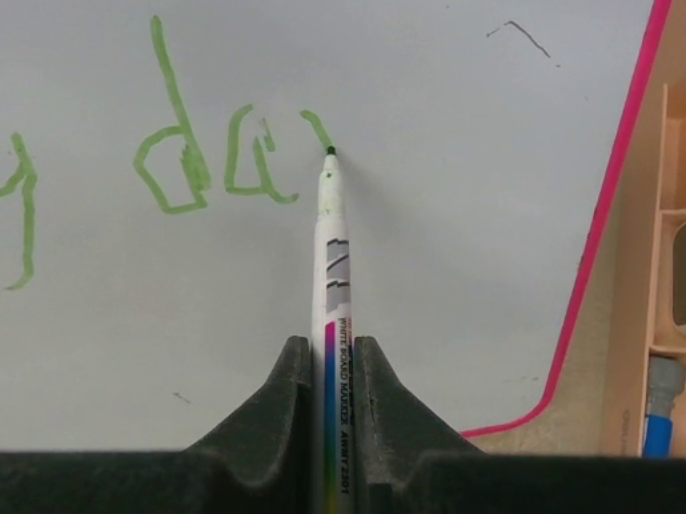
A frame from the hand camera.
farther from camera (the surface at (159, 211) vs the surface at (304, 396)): the surface at (159, 211)
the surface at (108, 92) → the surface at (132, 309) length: 3 in
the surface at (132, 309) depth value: 9 in
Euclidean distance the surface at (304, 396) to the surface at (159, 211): 5 in
